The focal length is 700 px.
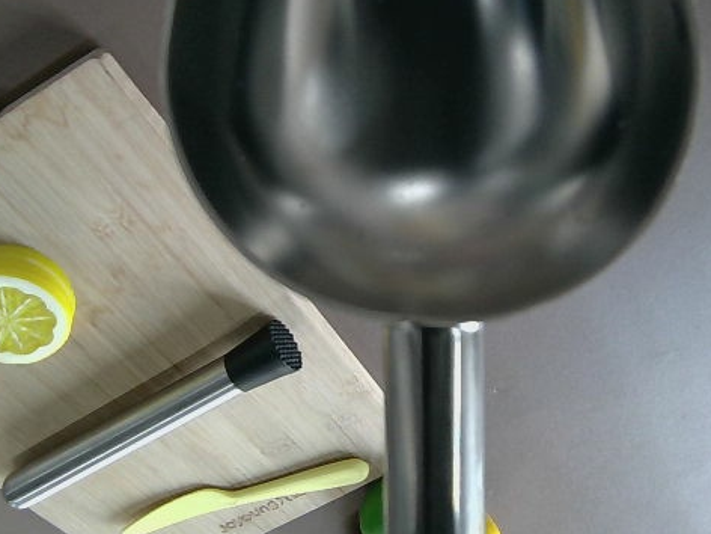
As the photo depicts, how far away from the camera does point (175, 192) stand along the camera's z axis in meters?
0.353

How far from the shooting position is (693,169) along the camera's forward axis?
1.310 ft

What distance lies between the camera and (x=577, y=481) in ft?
1.785

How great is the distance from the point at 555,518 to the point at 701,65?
1.216ft

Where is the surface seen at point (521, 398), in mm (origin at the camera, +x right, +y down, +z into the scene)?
(116, 92, 486)

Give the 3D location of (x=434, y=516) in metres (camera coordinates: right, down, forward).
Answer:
(0.012, 0.039, 0.110)

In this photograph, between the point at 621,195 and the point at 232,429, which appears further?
the point at 232,429

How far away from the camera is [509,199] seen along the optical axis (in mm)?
139

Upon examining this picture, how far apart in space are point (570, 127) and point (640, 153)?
0.015 m

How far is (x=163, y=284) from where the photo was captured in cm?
38.1

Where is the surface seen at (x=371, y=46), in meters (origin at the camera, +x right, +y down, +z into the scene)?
(0.003, -0.044, 0.139)

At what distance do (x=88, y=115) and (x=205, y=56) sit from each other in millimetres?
214

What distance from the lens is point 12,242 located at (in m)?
0.357

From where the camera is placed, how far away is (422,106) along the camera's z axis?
139 millimetres

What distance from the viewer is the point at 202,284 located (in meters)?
0.385

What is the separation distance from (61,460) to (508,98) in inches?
14.86

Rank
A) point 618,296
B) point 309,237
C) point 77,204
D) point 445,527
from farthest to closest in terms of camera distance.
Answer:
point 618,296, point 77,204, point 309,237, point 445,527

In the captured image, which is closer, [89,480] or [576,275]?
[576,275]

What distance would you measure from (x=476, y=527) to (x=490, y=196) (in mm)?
62

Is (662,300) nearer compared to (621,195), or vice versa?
(621,195)

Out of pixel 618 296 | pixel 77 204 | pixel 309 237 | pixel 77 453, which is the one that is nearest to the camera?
pixel 309 237

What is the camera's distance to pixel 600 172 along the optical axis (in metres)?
0.140

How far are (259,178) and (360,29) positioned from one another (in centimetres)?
3.6
